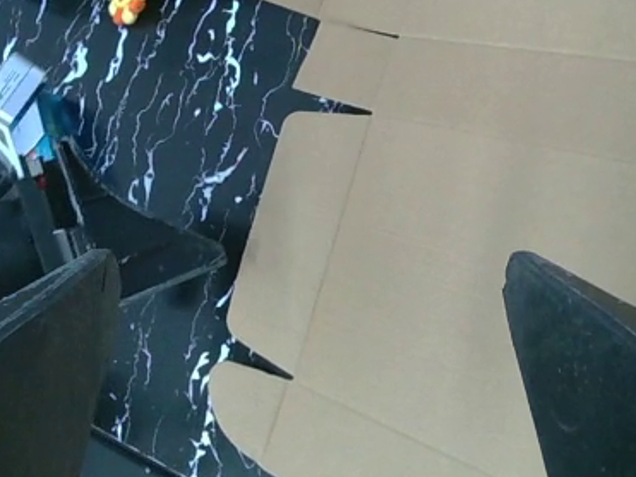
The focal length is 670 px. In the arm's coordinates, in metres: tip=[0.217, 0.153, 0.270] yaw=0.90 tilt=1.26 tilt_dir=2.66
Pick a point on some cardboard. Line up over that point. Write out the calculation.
Cardboard: pixel (602, 67)
Going straight down, the gripper lands at: (567, 348)
Error right in the picture ≈ 0.040 m
Error up in the picture ≈ 0.154 m
Picture right, in the arm's axes = (cos(yaw), sin(yaw)) = (cos(0.90), sin(0.90)) = (0.622, 0.783)
Picture up, in the arm's axes = (-sin(yaw), cos(yaw)) = (-0.783, 0.622)
Move = error right × picture right + error up × picture up = 0.040 × (0.622, 0.783) + 0.154 × (-0.783, 0.622) = (-0.096, 0.127) m
Target = tip + move = (0.217, 0.153) + (-0.096, 0.127) = (0.121, 0.280) m
Length of the move = √((-0.096)² + 0.127²) = 0.159 m
Already lined up (within 0.02 m)? 0.159 ≥ 0.02, so no
